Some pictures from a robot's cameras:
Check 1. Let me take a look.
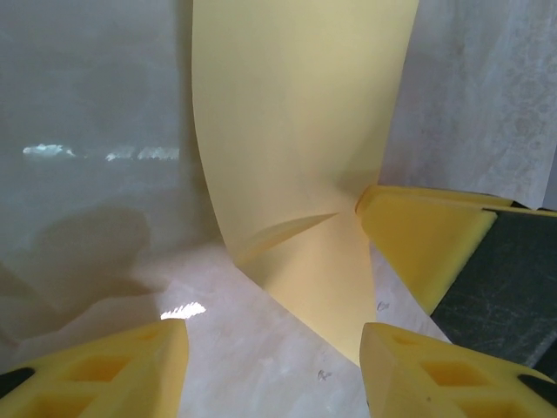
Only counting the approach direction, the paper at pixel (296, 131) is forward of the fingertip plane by 4.7 cm.
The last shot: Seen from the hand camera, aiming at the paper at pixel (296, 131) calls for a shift up.
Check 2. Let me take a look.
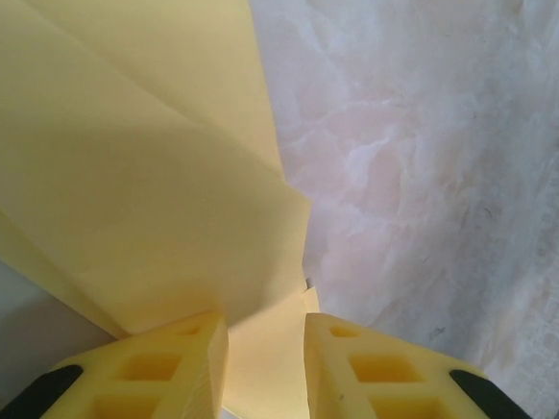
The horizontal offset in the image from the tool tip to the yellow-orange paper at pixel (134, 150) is 2.5 cm left.
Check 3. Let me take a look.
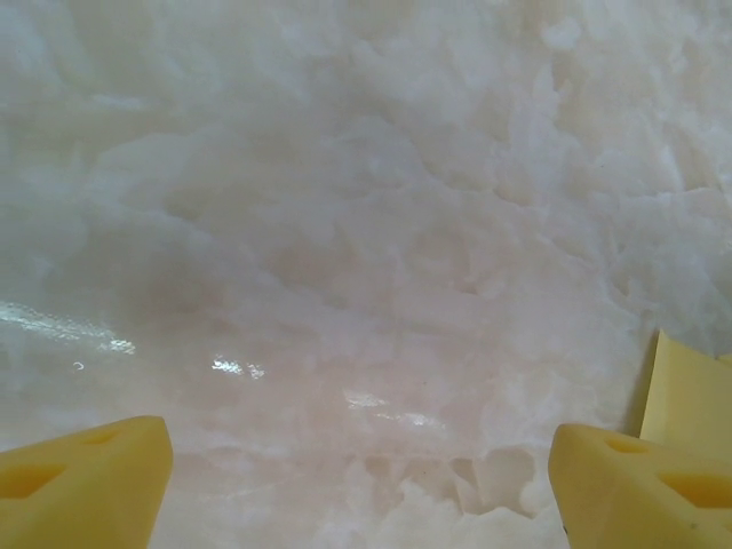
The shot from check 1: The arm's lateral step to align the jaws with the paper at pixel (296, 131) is 0.7 cm right.
